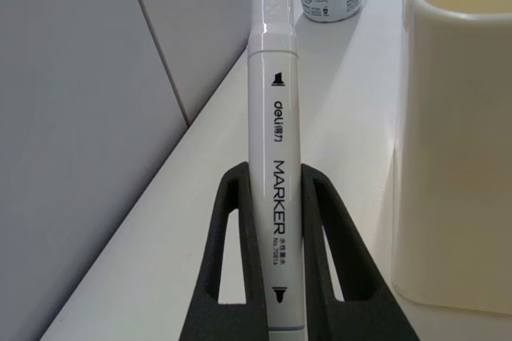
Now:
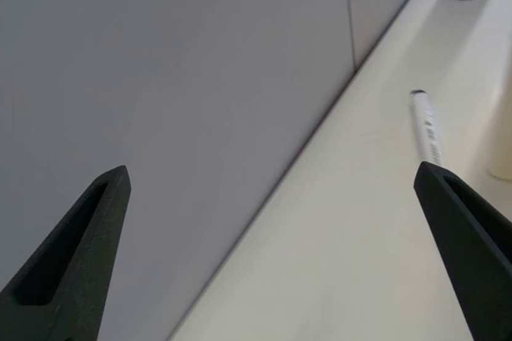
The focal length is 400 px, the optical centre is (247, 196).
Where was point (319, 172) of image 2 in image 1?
[116, 309]
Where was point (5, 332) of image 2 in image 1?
on the gripper
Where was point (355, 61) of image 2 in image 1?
[185, 114]
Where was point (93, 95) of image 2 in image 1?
out of view
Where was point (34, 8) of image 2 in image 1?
out of view
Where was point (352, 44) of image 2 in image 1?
[173, 84]
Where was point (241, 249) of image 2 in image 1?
out of view
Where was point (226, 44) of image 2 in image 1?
out of view
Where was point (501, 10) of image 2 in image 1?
[375, 32]
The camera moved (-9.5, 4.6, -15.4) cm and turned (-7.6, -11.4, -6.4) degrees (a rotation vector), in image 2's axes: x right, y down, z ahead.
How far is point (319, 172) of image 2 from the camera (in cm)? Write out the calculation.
Match in image 1: (116, 309)
Lens distortion: small
With the camera's turn undone = (116, 309) rotated by (7.6, 11.4, 6.4) degrees = (194, 240)
Parallax in x = 194 − 319 = -125 px
Pixels from centre = 194 − 247 = -53 px
Depth = (focal length × move right − pixels from centre × move ahead) / parallax = (400 × (-9.5) − (-53) × (-15.4)) / (-125) = (-3800 − 816.2) / (-125) = -4616.2 / (-125) = 36.9 cm
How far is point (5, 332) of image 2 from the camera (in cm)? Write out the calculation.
Match in image 1: it moves with the camera, so can't triangulate
Depth by eye ≈ 6.7 cm
